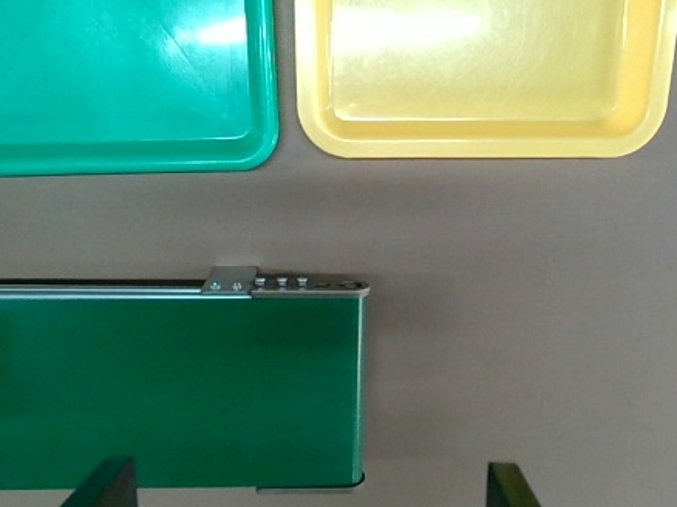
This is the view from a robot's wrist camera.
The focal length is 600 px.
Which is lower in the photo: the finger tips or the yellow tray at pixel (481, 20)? The finger tips.
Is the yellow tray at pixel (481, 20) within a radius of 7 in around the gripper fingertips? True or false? False.
